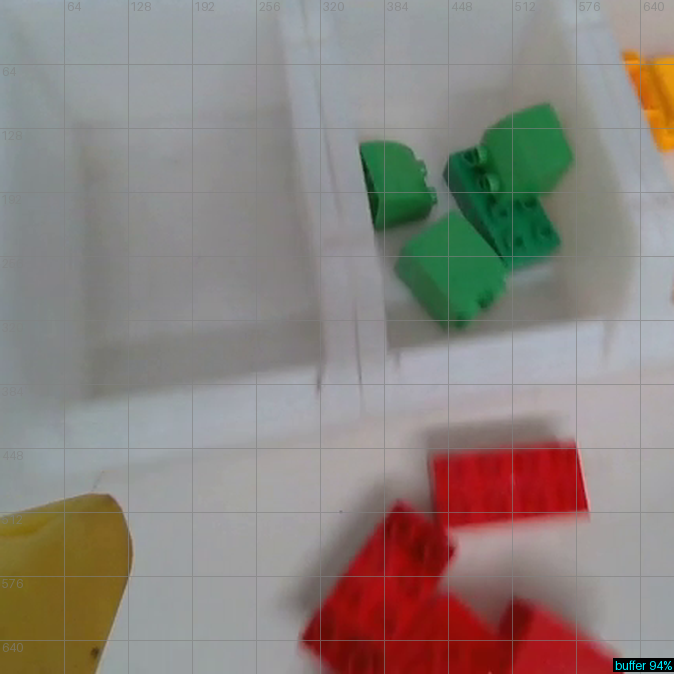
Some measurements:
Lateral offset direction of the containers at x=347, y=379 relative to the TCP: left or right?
left
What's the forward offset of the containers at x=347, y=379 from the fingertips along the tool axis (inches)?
5.2in
